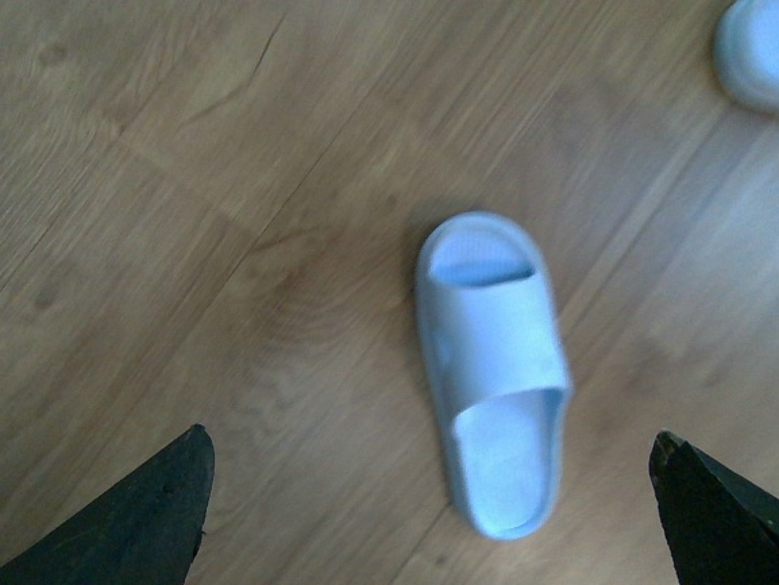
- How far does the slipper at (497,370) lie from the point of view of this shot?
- 13.2 in.
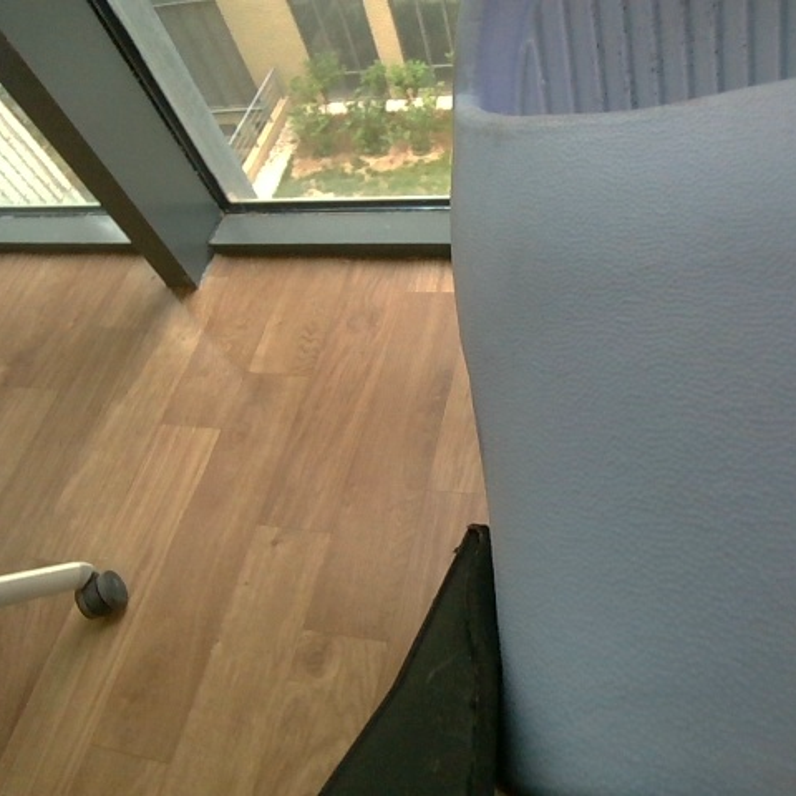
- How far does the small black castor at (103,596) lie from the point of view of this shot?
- 29.8 in.
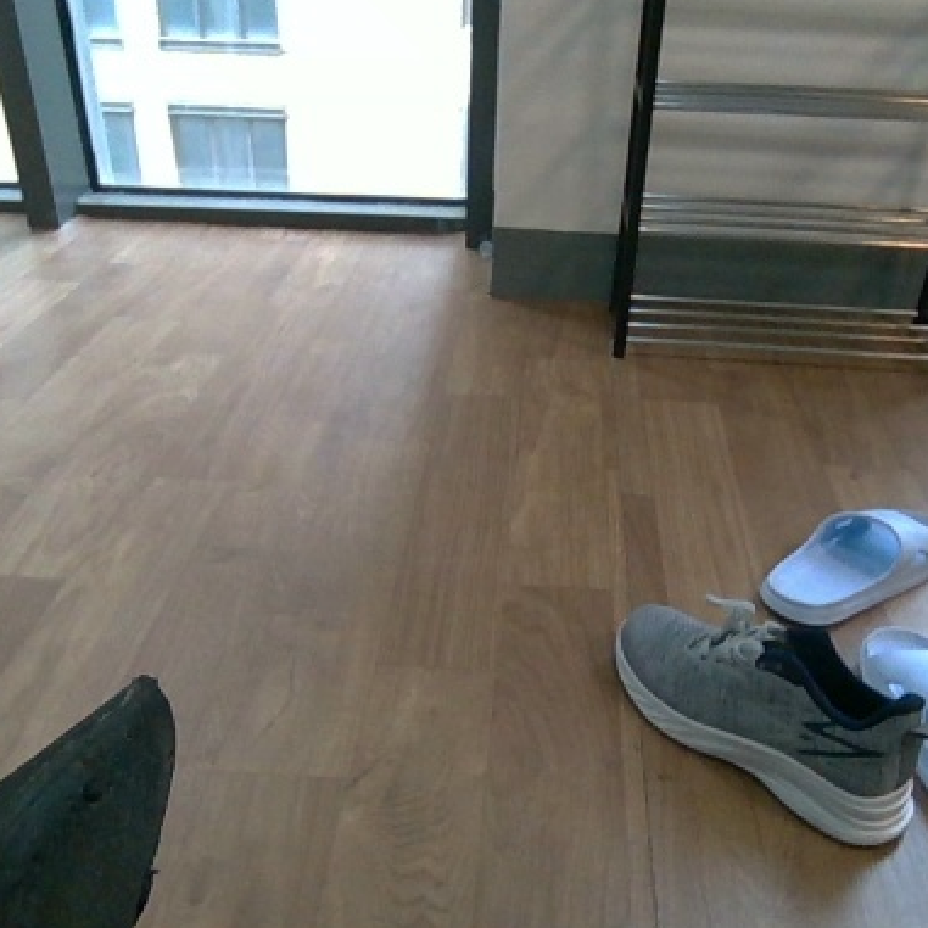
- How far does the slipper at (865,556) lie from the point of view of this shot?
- 35.8 in.
